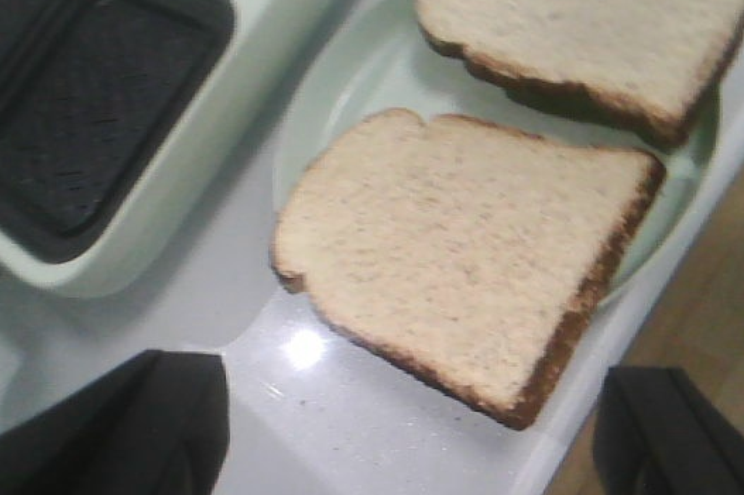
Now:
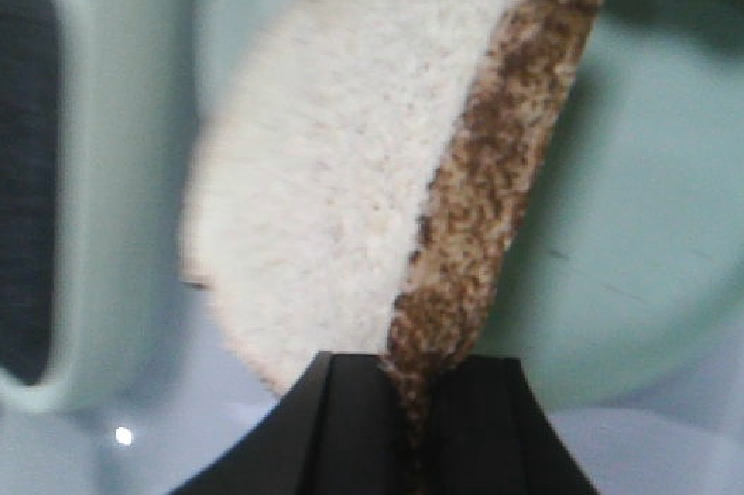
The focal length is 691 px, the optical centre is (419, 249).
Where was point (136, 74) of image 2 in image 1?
[233, 72]
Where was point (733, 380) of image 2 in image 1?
[580, 364]
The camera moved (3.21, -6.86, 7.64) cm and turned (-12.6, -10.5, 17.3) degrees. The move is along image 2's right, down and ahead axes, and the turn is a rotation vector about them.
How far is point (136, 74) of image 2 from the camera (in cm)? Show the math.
Match in image 1: (233, 72)
Lens distortion: small
Without the rotation = (233, 72) rotated by (12.6, 10.5, -17.3) degrees = (285, -41)
Parallax in x = 285 - 136 = 149 px
Pixels from centre = 285 - 419 = -134 px
Depth = (focal length * move right - pixels from centre * move ahead) / parallax = (691 * 3.21 - (-134) * 7.64) / 149 = (2218.11 - (-1023.76)) / 149 = 3241.87 / 149 = 21.8 cm
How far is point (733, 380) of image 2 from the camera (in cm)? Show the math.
Match in image 1: (580, 364)
Lens distortion: small
Without the rotation = (580, 364) rotated by (12.6, 10.5, -17.3) degrees = (724, 139)
Parallax in y = 139 - 380 = -241 px
Pixels from centre = 139 - 249 = -110 px
Depth = (focal length * move down - pixels from centre * move ahead) / parallax = (691 * (-6.86) - (-110) * 7.64) / (-241) = (-4740.26 - (-840.4)) / (-241) = -3899.86 / (-241) = 16.2 cm
